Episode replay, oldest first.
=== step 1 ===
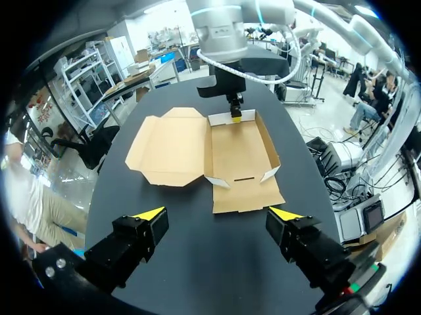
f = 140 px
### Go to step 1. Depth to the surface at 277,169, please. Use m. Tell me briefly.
The depth at the surface at 277,169 is 0.278 meters.

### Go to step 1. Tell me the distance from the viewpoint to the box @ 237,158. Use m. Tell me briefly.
From the lens, the box @ 237,158 is about 0.337 meters away.

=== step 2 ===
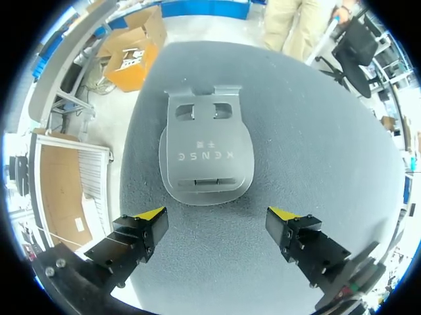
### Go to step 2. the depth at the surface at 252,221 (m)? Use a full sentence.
The estimated depth of the surface at 252,221 from the camera is 0.123 meters.

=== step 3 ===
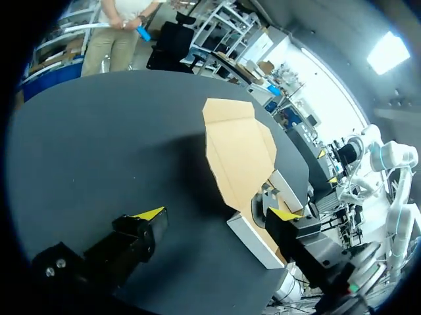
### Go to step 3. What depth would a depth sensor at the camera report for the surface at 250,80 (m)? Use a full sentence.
The distance from the camera to the surface at 250,80 is 1.228 meters.

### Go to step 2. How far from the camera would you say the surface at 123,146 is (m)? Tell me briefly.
The surface at 123,146 is at a depth of 0.867 meters.

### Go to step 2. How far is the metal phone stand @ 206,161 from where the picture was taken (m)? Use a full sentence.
From where the picture was taken, the metal phone stand @ 206,161 is about 0.102 meters away.

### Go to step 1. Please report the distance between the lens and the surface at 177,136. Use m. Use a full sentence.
The z-distance from the camera to the surface at 177,136 is 0.328 meters.

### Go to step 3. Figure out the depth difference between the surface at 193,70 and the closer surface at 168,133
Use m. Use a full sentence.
The surface at 193,70 is farther from the camera than the surface at 168,133 by 2.263 meters.

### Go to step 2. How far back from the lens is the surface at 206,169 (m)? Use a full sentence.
The estimated depth of the surface at 206,169 from the camera is 0.102 meters.

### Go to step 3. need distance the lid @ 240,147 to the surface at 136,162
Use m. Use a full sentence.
The distance of the lid @ 240,147 from the surface at 136,162 is about 0.174 meters.

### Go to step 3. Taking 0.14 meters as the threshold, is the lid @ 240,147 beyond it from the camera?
yes

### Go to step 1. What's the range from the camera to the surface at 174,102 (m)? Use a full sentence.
Along the camera's viewing axis, the surface at 174,102 is 0.560 meters out.

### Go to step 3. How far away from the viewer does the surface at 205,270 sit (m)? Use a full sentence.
The surface at 205,270 has a depth from the camera of 0.155 meters.

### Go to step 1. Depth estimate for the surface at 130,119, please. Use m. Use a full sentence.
The distance from the camera to the surface at 130,119 is 0.562 meters.

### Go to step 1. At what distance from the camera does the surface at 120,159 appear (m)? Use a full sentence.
The camera sees the surface at 120,159 at a depth of 0.407 meters.

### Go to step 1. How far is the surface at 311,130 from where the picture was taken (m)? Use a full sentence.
The distance between the lens and the surface at 311,130 is 1.344 meters.

